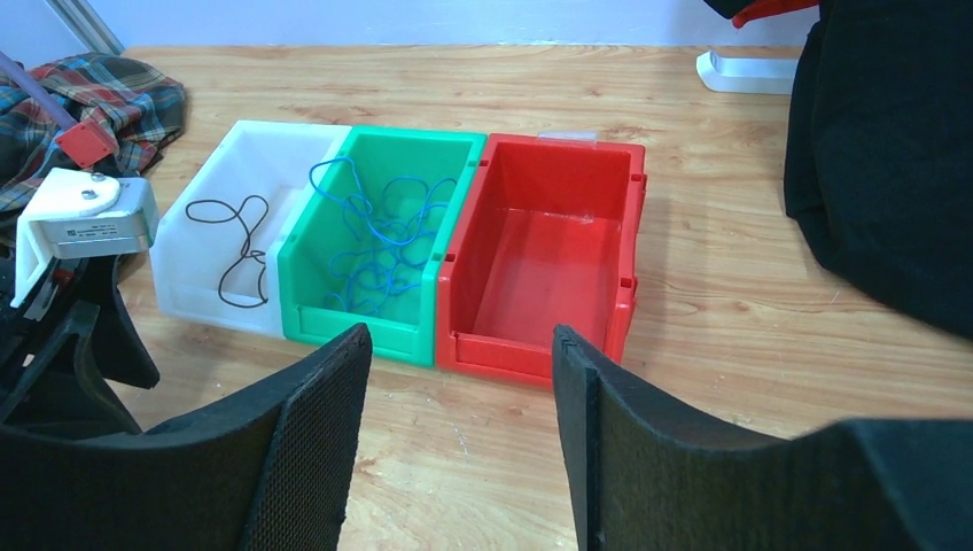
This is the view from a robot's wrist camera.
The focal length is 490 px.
Along the approach direction, how far must the gripper still advance to reach the white plastic bin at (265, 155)? Round it. 12 inches
How far to the left or right of where the gripper is pointing is the white plastic bin? Round it. 8 inches left
